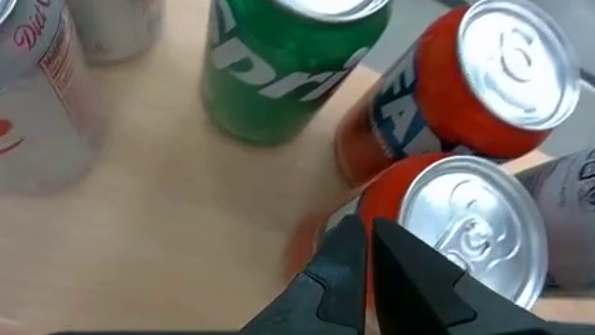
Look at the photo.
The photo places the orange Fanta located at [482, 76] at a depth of 152 mm.
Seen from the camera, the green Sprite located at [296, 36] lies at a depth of 146 mm.
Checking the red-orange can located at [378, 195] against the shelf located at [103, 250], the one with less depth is the red-orange can.
